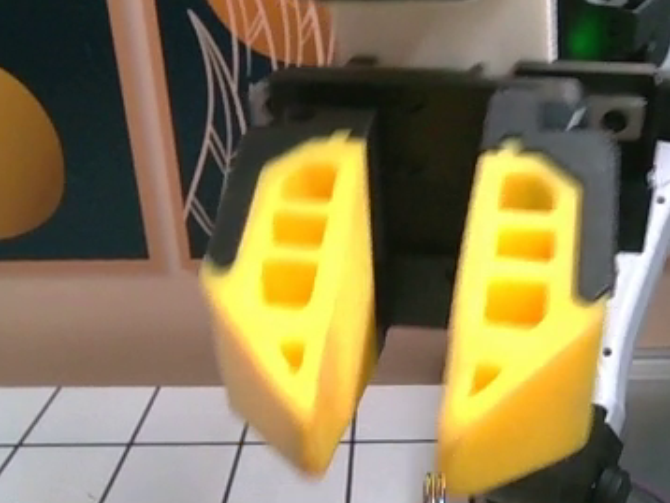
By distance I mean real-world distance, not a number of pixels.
Measure how far the spot at pixel (152, 242) and the spot at pixel (188, 214) are from each other.
2.0 inches

Measure how far the spot at pixel (133, 232) and the spot at pixel (165, 292) are from each other.
2.8 inches

Measure how far the spot at pixel (541, 457) and the spot at pixel (182, 412) are from each other.
25.1 inches

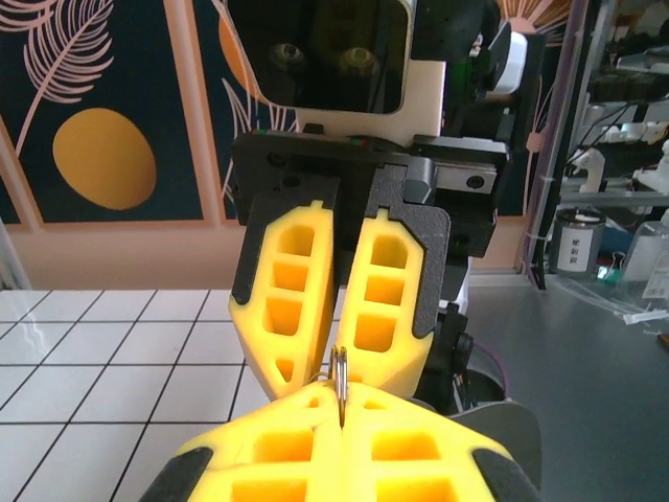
Measure how far the spot at pixel (554, 385) and the spot at pixel (465, 400) are from each other.
5.1 inches

Measure how far the spot at pixel (182, 120) and the spot at pixel (359, 106) are from each other.
25.5 inches

Measure how far the spot at pixel (619, 406) and the spot at pixel (571, 181) are from each other.
30.9 inches

